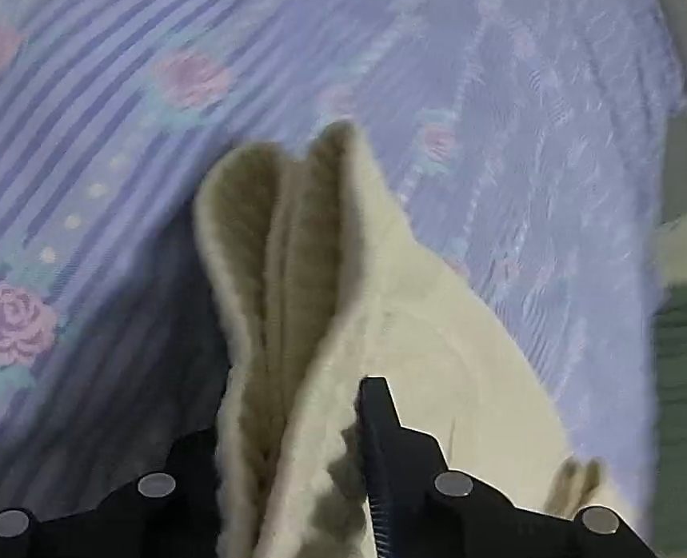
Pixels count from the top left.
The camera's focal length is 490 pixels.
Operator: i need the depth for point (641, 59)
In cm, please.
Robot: ~100.6 cm
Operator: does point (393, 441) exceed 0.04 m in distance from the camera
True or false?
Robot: true
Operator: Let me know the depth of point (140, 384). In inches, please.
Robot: ~4.7 in
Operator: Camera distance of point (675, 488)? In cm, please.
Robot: ~152.2 cm
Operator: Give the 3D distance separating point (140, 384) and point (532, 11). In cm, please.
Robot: ~57.0 cm
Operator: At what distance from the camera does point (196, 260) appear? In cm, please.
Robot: ~13.6 cm
